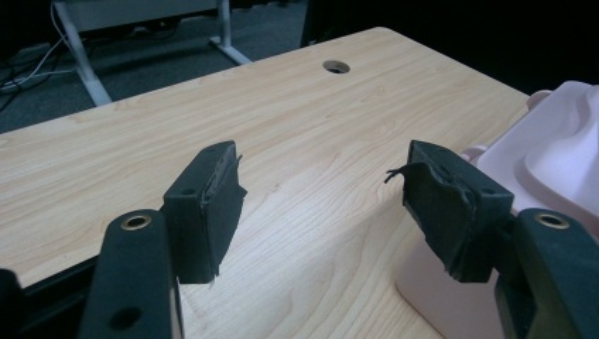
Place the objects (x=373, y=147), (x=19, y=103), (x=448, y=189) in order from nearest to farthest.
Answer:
1. (x=448, y=189)
2. (x=373, y=147)
3. (x=19, y=103)

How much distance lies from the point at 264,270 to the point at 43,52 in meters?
2.011

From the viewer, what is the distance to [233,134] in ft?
1.281

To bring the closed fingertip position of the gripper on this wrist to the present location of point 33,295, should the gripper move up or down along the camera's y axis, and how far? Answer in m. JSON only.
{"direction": "down", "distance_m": 0.023}

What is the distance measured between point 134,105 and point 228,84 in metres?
0.134

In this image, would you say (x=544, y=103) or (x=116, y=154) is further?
(x=116, y=154)

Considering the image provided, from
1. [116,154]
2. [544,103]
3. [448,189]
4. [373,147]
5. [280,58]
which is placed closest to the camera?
[448,189]

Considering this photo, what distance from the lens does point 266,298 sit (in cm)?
25.5

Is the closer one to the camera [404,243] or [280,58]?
[404,243]

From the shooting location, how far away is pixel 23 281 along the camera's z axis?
0.794ft

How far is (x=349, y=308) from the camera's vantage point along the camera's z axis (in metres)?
0.257

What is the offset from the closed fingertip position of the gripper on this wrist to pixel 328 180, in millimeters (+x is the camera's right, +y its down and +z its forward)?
(23, 10, 245)

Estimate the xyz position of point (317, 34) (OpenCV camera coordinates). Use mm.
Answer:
(88, -681, 1540)

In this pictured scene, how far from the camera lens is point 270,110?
434 mm

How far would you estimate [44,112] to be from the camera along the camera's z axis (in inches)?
52.10

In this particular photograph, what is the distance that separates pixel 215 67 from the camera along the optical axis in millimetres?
1720

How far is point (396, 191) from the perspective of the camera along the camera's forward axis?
356mm

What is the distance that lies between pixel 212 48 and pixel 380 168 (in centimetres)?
177.4

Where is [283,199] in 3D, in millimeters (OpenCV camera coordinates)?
(-18, 32, 329)

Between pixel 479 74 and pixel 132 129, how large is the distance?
2.018 feet

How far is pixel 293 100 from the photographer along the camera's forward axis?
0.457 meters

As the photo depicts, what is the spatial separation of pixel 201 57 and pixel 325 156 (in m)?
1.652

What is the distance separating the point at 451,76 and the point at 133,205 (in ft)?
1.851

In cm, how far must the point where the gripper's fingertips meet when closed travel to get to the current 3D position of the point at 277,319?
18.0

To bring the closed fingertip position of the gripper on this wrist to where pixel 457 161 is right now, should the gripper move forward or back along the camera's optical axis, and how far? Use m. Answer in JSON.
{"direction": "back", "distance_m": 0.022}

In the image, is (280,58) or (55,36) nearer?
(280,58)

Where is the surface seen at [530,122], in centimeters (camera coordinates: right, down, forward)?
(16.1, -3.3, 21.2)
